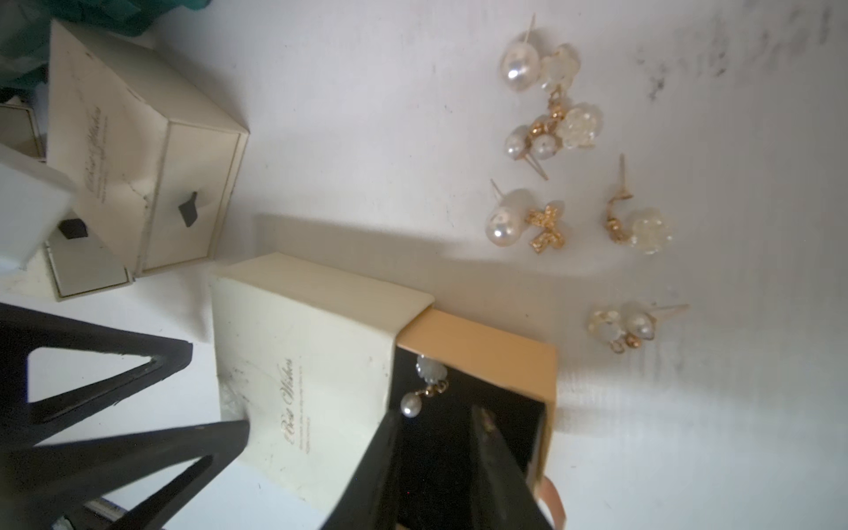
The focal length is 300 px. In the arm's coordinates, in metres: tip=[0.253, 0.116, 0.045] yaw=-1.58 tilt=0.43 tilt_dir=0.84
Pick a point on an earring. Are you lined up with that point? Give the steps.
Earring: pixel (431, 370)
Where the gripper would land: (430, 423)
Error right in the image ≈ 0.000 m
Error up in the image ≈ 0.018 m
Image right, in the arm's axes = (cos(yaw), sin(yaw)) = (cos(-1.58), sin(-1.58)) = (-0.009, -1.000)
Image up, in the arm's axes = (-sin(yaw), cos(yaw)) = (1.000, -0.009)
Move = error right × image right + error up × image up = 0.000 × (-0.009, -1.000) + 0.018 × (1.000, -0.009) = (0.018, 0.000) m
Goal = tip + move = (0.253, 0.116) + (0.018, 0.000) = (0.271, 0.116) m
Distance to move = √(0.018² + 0.000²) = 0.018 m
Lined up (within 0.02 m)? 0.018 < 0.02, so yes
